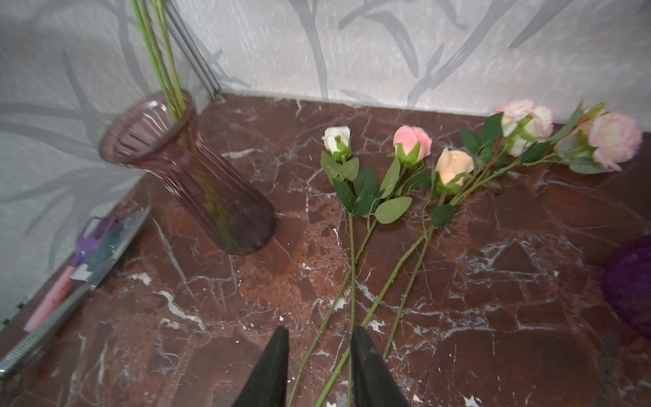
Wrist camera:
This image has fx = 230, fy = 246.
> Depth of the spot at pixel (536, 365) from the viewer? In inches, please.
9 inches
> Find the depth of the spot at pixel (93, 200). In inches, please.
22 inches
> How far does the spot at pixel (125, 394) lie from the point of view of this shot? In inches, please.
12 inches
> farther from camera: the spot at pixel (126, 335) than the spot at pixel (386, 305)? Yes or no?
yes
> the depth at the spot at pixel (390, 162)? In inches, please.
16 inches
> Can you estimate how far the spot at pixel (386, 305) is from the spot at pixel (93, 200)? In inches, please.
28 inches
